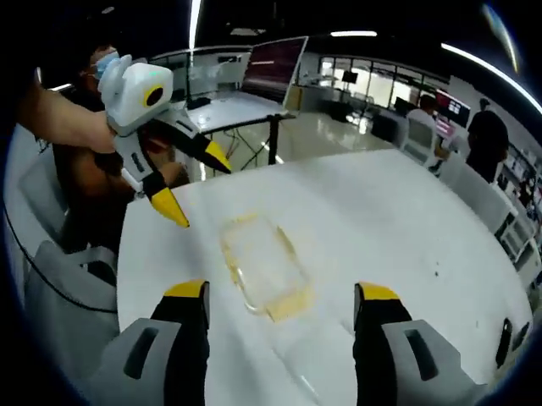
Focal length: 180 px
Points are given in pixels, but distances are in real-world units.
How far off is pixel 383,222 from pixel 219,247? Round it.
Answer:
35 cm
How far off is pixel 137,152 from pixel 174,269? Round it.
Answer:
20 cm
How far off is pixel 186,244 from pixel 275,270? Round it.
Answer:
17 cm
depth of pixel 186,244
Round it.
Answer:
29 cm
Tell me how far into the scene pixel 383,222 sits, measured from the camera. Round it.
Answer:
37 cm
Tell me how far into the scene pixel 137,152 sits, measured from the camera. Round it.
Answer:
14 cm
